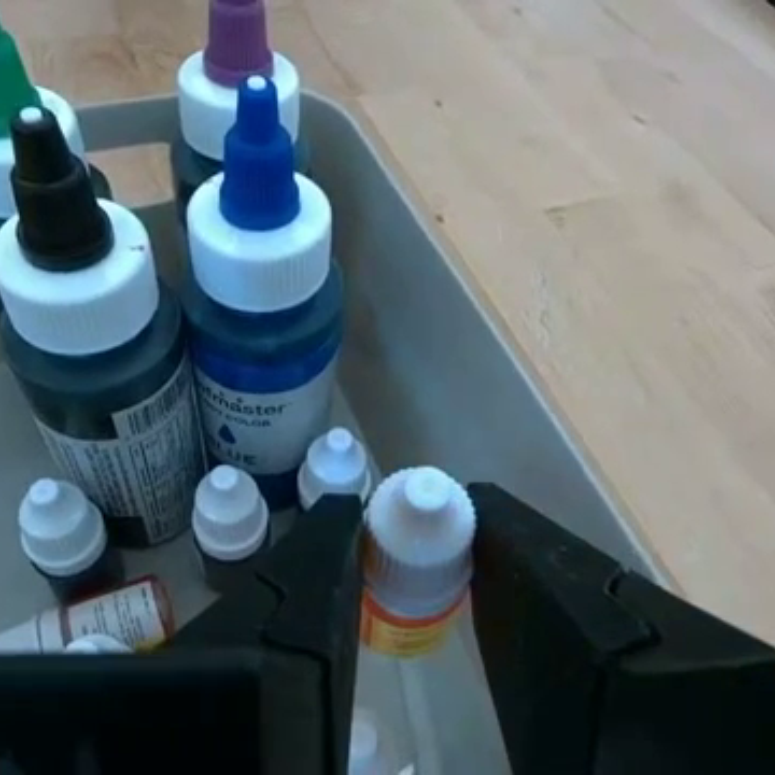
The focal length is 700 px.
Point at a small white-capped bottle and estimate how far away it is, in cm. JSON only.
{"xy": [334, 472], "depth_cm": 16.0}
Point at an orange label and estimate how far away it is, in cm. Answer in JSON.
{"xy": [397, 636], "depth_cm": 10.6}
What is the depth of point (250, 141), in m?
0.116
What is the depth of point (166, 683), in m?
0.035
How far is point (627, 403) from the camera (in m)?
0.234
